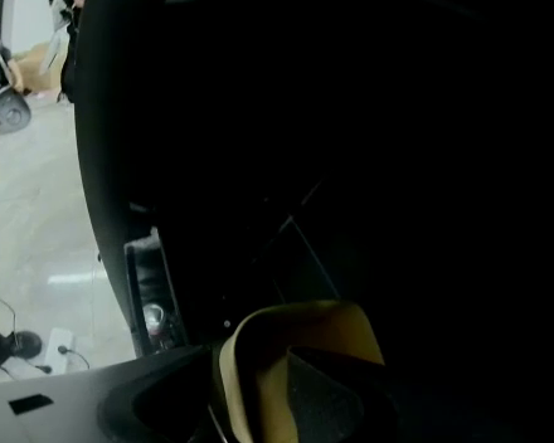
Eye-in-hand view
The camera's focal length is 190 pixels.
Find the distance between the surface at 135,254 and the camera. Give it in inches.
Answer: around 9.1 in
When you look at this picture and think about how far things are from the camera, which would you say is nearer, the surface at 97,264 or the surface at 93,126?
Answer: the surface at 93,126
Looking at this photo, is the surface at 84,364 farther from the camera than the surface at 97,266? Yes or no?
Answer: no
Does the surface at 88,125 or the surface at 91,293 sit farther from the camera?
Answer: the surface at 91,293
